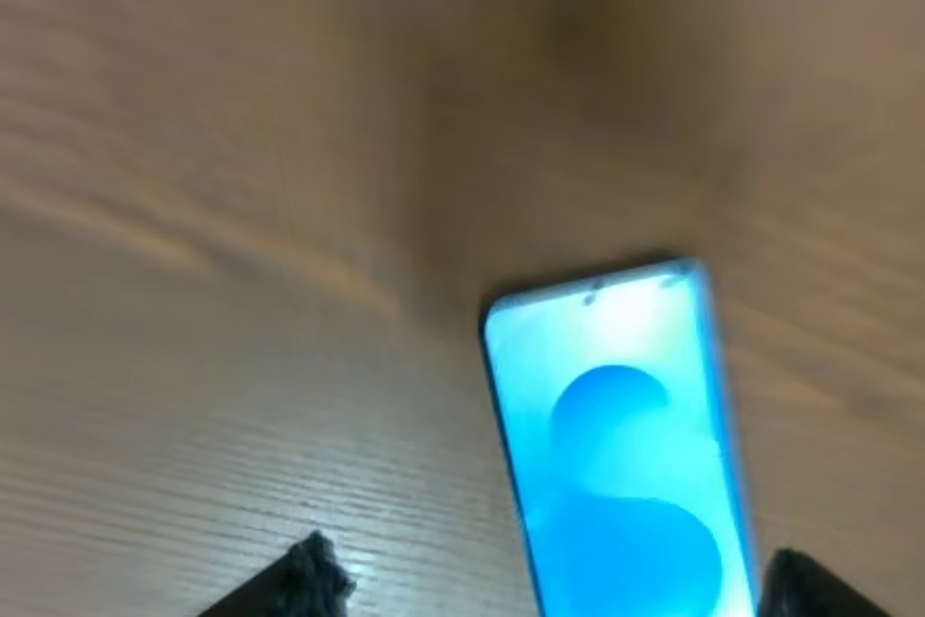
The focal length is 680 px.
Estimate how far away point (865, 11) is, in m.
0.246
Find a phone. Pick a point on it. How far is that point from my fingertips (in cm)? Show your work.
Where the fingertips would meet: at (544, 590), depth: about 9.5 cm
Phone: at (603, 359), depth: about 22.8 cm
Forward = object depth - fingertip depth = 22.8 - 9.5 = 13.3 cm
Right of the fingertips: about 1.8 cm
Down from the fingertips: about -3.0 cm
Distance = sqrt(forward^2 + right^2 + down^2) = sqrt(13.3^2 + 1.8^2 + (-3.0)^2) = 13.8 cm
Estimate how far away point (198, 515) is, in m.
0.220
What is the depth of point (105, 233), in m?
0.212
